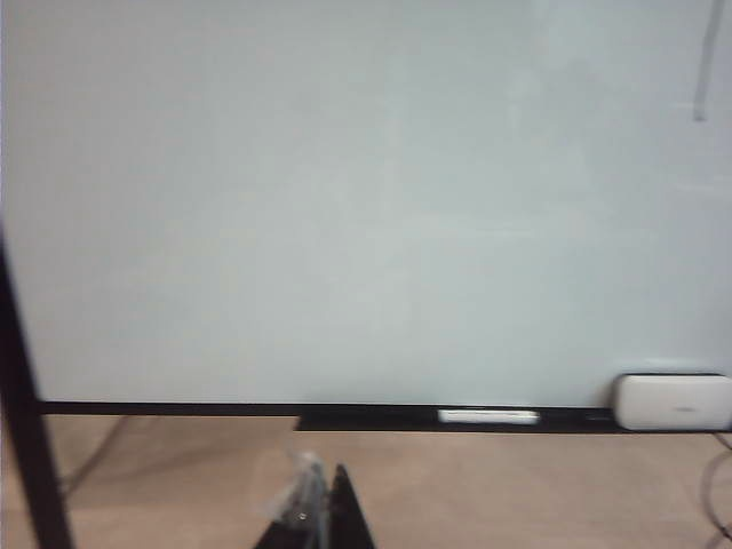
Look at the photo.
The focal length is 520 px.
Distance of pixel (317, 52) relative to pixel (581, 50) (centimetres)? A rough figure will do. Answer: That's roughly 25 centimetres.
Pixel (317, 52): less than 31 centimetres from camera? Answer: No
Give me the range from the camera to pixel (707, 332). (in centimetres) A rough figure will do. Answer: I'd estimate 57 centimetres.
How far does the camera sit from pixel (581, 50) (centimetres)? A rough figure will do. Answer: Pixel (581, 50) sits about 49 centimetres away.
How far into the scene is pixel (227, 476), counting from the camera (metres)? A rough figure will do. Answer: Somewhere near 1.53 metres.
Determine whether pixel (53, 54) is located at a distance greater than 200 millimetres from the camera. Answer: Yes
